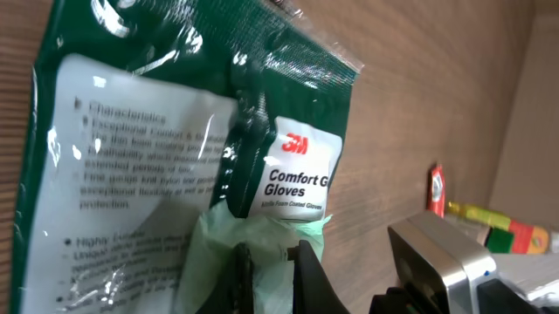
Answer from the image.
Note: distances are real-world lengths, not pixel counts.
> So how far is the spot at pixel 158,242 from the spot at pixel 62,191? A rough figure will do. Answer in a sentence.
My estimate is 3 centimeters.
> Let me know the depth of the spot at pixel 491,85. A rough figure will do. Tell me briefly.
47 centimeters or so.
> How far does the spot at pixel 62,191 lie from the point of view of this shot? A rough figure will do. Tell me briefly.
7 centimeters from the camera.
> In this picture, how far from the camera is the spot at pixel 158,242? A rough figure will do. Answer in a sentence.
It's roughly 9 centimeters from the lens.
